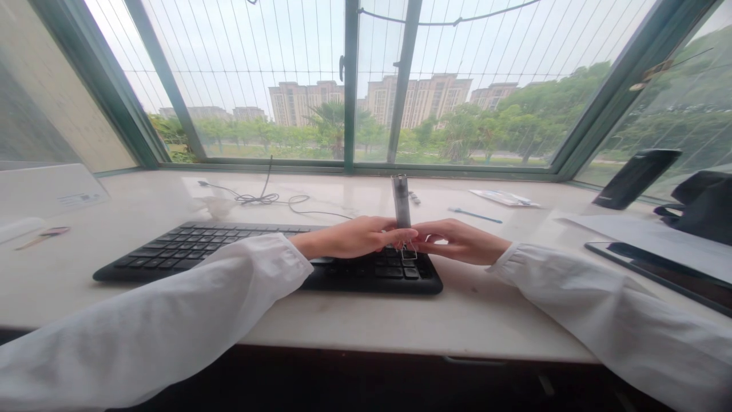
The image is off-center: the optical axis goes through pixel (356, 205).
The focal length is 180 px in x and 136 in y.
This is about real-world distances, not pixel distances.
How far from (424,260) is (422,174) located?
2.243ft

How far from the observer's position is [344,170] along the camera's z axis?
2.626ft

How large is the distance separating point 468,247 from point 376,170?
2.170 ft

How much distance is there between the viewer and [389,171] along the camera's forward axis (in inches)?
32.24

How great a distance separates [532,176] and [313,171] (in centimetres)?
102.3

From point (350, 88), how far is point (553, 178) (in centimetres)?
100.9

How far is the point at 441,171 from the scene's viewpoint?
0.831 metres

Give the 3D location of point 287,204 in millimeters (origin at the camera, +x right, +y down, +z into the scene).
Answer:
(-181, -2, 467)

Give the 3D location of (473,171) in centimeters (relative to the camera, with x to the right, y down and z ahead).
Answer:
(54.4, -20.7, 81.7)

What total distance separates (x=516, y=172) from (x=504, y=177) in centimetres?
5.4

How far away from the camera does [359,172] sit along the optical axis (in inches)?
31.44

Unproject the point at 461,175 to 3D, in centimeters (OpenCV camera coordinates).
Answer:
(49.8, -18.6, 83.9)

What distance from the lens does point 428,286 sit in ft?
0.700

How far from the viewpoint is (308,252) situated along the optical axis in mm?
188

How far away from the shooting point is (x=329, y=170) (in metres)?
0.835

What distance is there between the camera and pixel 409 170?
825 mm

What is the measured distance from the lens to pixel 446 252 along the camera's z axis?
0.225m
